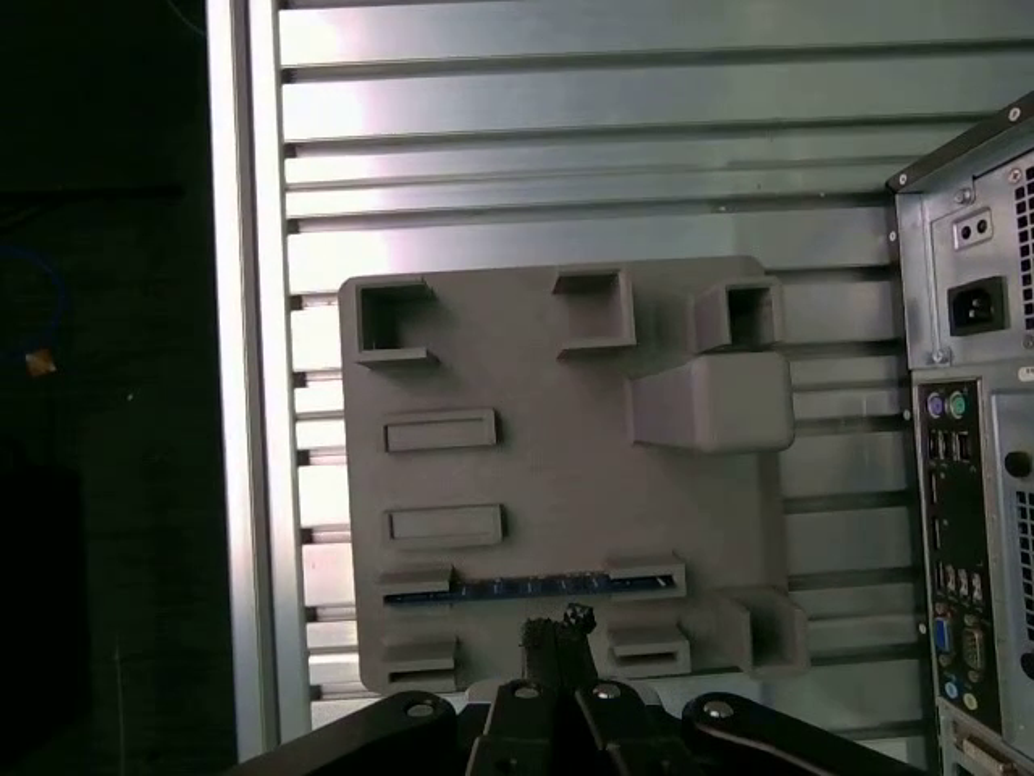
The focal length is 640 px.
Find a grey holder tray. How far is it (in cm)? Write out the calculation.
Position in the image: (569, 432)
Edges: (350, 488), (776, 465)
Apparent span = sqrt((776 - 350)^2 + (488 - 465)^2) = 427 px
True span ≈ 21.5 cm
Distance = focal length * true span / apparent span = 640 * 21.5 / 427 = 32.2 cm
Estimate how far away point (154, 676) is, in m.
1.102
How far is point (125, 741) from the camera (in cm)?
109.7
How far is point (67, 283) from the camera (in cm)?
113.3
